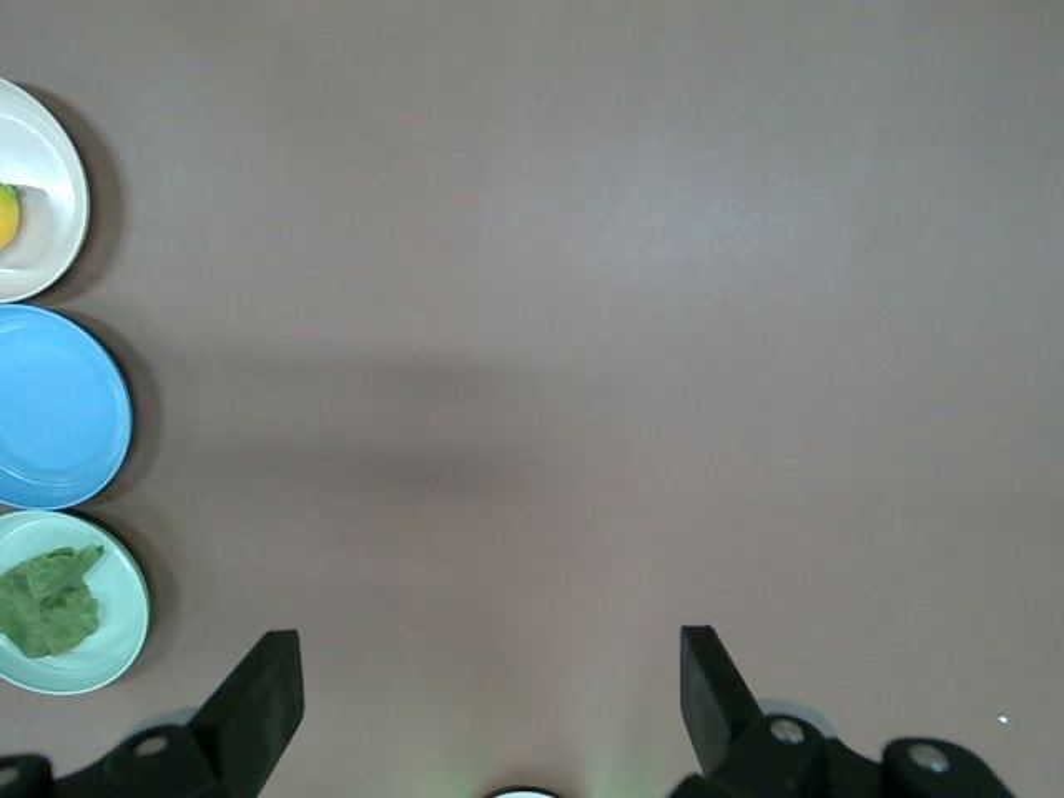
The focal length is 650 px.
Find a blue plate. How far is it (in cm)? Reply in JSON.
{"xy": [64, 398], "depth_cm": 61.5}
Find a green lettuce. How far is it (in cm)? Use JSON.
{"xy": [45, 597], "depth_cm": 63.5}
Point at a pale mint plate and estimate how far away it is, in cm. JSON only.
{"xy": [30, 532], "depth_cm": 63.2}
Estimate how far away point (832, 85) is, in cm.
55.0
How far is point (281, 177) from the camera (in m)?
0.580
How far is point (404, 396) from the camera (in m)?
0.613
